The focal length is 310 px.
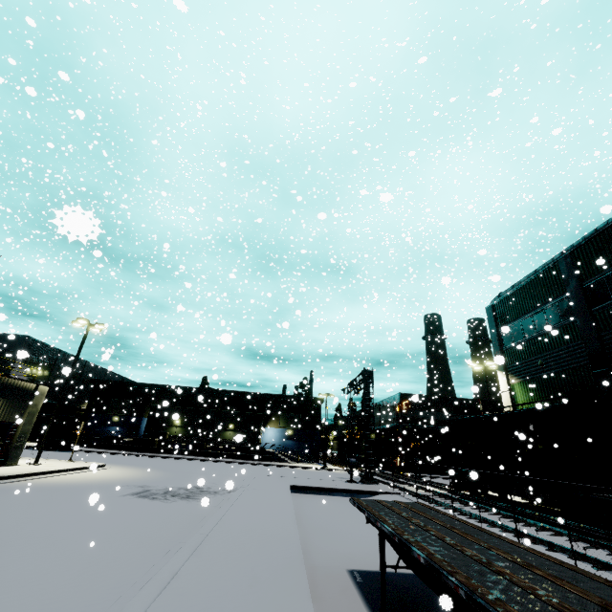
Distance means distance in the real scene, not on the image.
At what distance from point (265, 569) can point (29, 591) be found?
4129mm

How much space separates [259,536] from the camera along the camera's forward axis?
333 inches

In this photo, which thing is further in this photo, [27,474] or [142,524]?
[27,474]

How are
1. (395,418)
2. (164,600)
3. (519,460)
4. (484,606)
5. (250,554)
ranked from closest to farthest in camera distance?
(484,606)
(164,600)
(250,554)
(519,460)
(395,418)

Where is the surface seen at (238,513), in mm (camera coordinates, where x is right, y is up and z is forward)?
(-2446, -7511, 11102)

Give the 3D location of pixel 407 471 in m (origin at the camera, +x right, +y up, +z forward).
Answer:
(14.31, -23.31, 43.00)

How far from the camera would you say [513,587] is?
10.9 feet

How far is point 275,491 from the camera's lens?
16.6 m

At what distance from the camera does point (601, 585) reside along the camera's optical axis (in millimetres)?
3578

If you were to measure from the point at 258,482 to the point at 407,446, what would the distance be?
28.5 metres

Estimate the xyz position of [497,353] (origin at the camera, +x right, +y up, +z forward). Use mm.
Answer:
(16065, -3966, 25641)

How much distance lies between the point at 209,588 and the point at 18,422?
737 cm

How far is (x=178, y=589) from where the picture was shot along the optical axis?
5.20 meters

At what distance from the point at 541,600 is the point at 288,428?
181ft

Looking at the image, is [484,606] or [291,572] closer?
[484,606]

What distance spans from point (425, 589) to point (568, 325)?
19.4 meters

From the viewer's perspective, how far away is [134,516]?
1059cm

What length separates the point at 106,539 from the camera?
8.16 metres

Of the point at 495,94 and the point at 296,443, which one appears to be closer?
the point at 495,94

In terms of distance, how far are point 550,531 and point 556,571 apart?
37.9 feet

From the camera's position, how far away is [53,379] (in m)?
53.5

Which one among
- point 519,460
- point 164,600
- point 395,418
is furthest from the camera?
point 395,418

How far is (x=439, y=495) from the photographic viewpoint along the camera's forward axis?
67.1 feet
